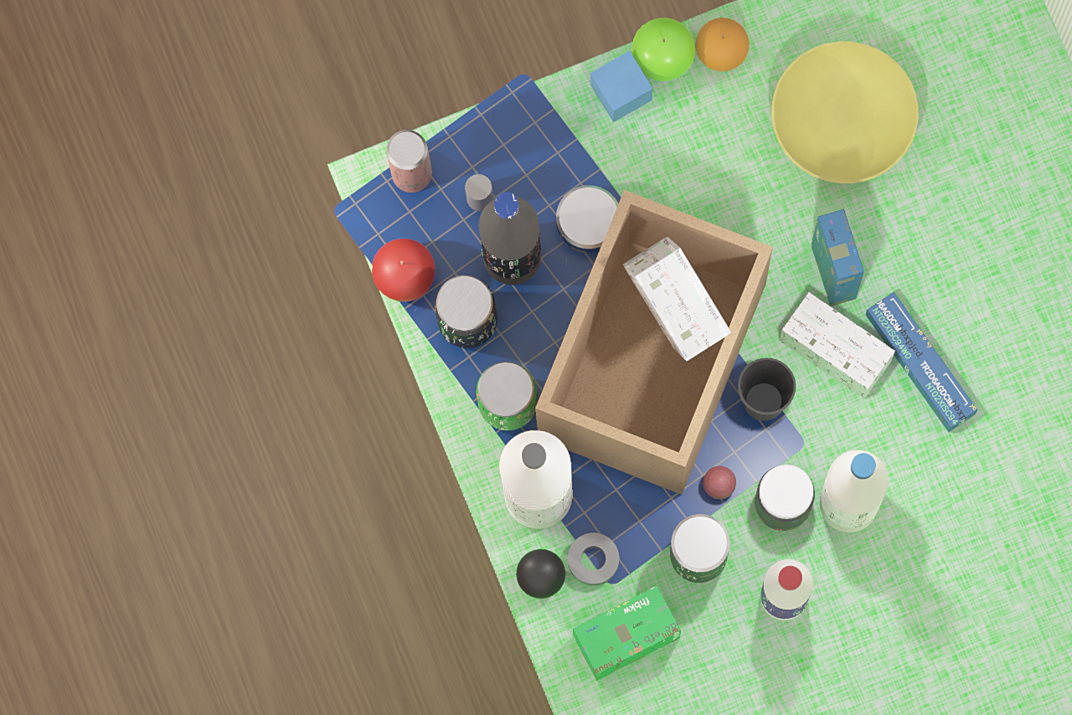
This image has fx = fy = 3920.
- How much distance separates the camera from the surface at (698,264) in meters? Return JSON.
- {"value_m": 5.11}
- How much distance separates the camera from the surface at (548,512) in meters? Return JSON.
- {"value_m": 4.95}
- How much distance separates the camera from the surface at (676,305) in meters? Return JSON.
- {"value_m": 4.87}
